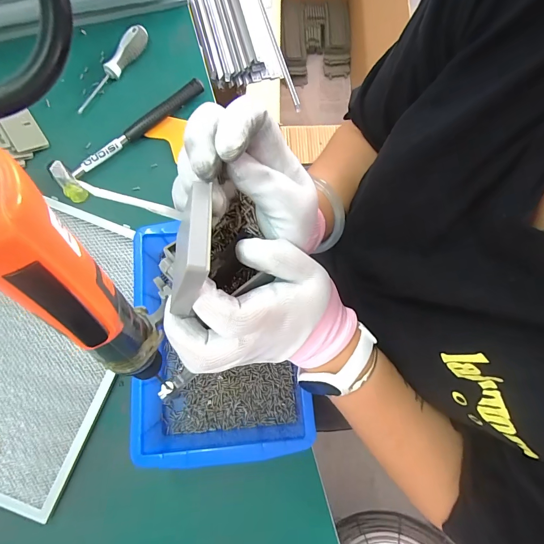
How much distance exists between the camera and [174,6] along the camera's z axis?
0.53 m

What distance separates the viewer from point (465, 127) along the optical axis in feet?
0.69

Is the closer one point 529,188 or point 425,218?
point 529,188

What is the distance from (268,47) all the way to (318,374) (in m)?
0.82

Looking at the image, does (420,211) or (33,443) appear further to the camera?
(33,443)

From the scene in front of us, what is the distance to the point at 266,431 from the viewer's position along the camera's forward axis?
0.39 meters

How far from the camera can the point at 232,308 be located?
0.19m

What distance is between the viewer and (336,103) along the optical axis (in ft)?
3.66

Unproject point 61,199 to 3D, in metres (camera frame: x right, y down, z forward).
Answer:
(-0.284, -0.098, 0.457)

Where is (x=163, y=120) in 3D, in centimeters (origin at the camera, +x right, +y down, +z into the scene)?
(-15.5, -21.6, 48.2)

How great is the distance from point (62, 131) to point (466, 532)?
64.9 cm

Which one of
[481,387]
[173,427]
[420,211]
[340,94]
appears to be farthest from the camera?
[340,94]

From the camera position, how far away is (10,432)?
39.3 cm

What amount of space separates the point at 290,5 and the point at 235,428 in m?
1.22

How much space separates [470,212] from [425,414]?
0.18 metres

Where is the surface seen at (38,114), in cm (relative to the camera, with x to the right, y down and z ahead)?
(-33.3, -22.4, 48.2)

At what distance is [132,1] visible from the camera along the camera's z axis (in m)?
0.50

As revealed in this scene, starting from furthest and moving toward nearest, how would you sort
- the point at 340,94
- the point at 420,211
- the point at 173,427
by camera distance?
1. the point at 340,94
2. the point at 173,427
3. the point at 420,211

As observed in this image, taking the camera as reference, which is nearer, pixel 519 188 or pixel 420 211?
pixel 519 188

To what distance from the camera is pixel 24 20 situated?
49.9cm

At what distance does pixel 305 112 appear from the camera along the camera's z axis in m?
1.12

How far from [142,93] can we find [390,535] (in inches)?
44.81

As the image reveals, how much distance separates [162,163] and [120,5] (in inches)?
9.84
